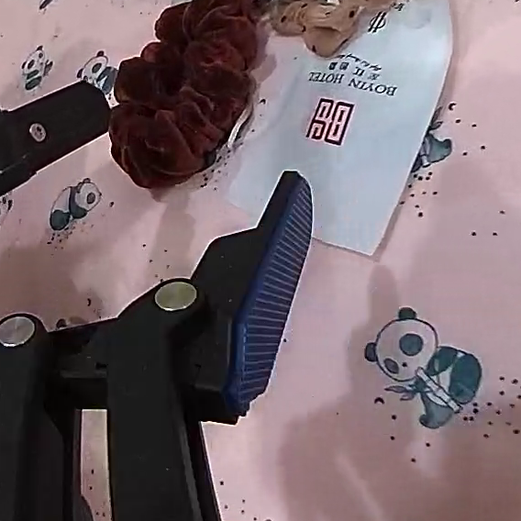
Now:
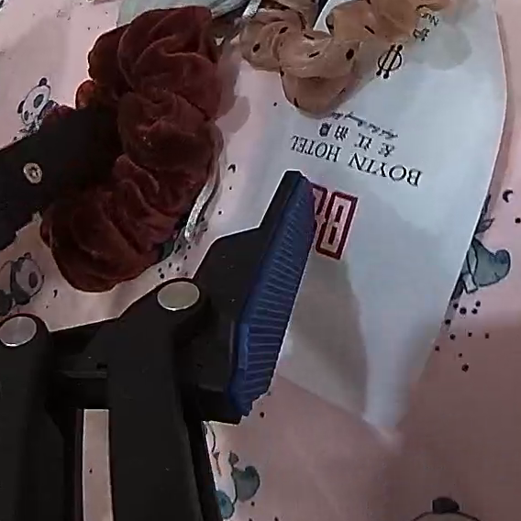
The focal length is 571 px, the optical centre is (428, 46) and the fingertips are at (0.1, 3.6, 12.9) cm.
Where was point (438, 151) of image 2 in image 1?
[407, 78]
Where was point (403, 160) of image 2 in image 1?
[384, 81]
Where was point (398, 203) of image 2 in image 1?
[380, 108]
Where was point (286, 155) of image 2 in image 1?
[304, 87]
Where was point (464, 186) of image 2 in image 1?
[422, 101]
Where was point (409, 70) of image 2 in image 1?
[390, 28]
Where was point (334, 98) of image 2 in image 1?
[339, 44]
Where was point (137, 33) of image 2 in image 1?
[199, 4]
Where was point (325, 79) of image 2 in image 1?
[335, 30]
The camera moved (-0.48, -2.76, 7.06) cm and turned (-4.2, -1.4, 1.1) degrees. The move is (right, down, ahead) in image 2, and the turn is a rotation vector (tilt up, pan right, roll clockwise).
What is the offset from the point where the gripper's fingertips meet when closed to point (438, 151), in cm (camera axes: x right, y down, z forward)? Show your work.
Same point in image 1: (407, 78)
Lens distortion: small
With the camera's turn undone = (407, 78) rotated by (4.2, 1.4, -1.1) degrees = (421, 36)
Shift in y = 36 - 151 = -115 px
Pixels from centre = 36 - 46 = -10 px
Depth = (focal length * move down - pixels from centre * move ahead) / shift = (571 * (-2.76) - (-10) * 7.06) / (-115) = (-1575.96 - (-70.6)) / (-115) = -1505.36 / (-115) = 13.1 cm
Right of the camera = (x - centre x) * depth / focal length = (438 - 428) * 13.1 / 571 = 0.2 cm
Down from the camera = (y - centre y) * depth / focal length = (151 - 46) * 13.1 / 571 = 2.4 cm
Offset = (right, down, depth) - fingertips = (0.2, 2.4, 13.1) - (0.1, 3.6, 12.9) = (0.1, -1.2, 0.2) cm
Between the fingers? maybe
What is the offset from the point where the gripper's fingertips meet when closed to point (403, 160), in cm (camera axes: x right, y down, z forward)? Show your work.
Same point in image 1: (384, 81)
Lens distortion: small
With the camera's turn undone = (384, 81) rotated by (4.2, 1.4, -1.1) degrees = (398, 40)
Shift in y = 40 - 160 = -120 px
Pixels from centre = 40 - 46 = -6 px
Depth = (focal length * move down - pixels from centre * move ahead) / shift = (571 * (-2.76) - (-6) * 7.06) / (-120) = (-1575.96 - (-42.36)) / (-120) = -1533.6 / (-120) = 12.8 cm
Right of the camera = (x - centre x) * depth / focal length = (403 - 428) * 12.8 / 571 = -0.6 cm
Down from the camera = (y - centre y) * depth / focal length = (160 - 46) * 12.8 / 571 = 2.6 cm
Offset = (right, down, depth) - fingertips = (-0.6, 2.6, 12.8) - (0.1, 3.6, 12.9) = (-0.7, -1.0, -0.1) cm
Between the fingers? maybe
